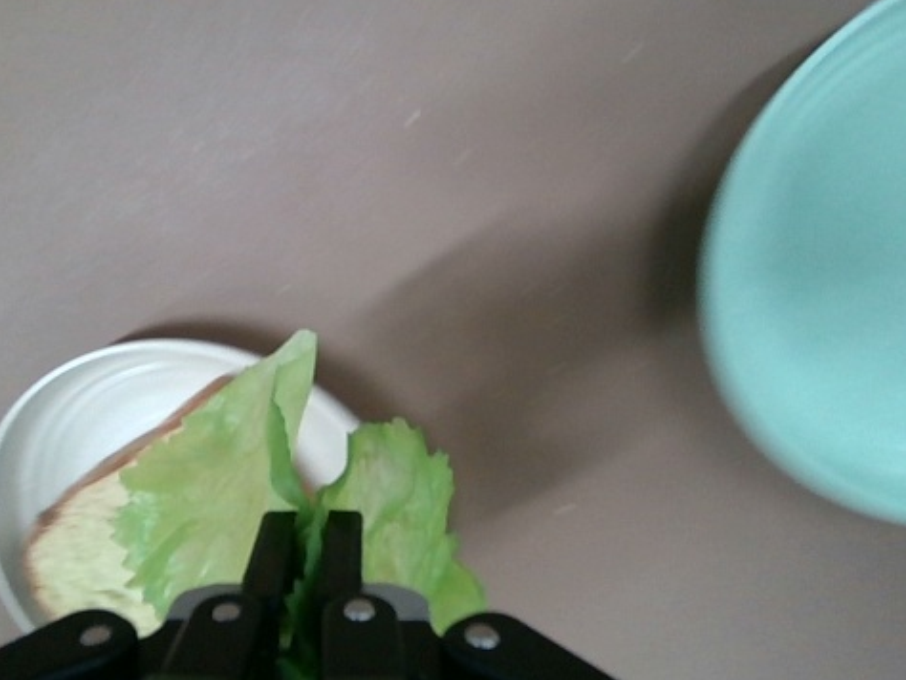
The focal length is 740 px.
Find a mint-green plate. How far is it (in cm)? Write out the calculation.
Location: (838, 241)
Edge pixels: (835, 35), (835, 499)
Span in the image = 499 - 35 = 464 px
Actual span ≈ 16.1 cm
Distance = focal length × actual span / span in the image = 740 × 16.1 / 464 = 25.7 cm
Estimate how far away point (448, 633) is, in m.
0.111
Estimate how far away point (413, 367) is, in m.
0.308
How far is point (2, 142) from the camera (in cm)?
30.9
